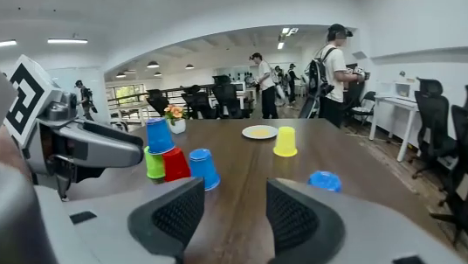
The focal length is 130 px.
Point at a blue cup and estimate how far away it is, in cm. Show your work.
Pixel: (203, 167)
Edge pixels: (191, 174), (214, 165)
Apparent size = √((214 − 191)² + (174 − 165)²) = 25 px
Real size ≈ 5.4 cm
Depth = focal length × real size ÷ apparent size = 130 × 5.4 ÷ 25 = 28.1 cm
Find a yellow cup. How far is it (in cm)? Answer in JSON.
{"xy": [285, 148], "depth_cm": 37.8}
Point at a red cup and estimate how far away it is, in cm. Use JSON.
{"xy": [177, 168], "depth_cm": 28.6}
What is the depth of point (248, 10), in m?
2.272
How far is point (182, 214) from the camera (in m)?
0.063
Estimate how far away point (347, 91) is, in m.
2.475
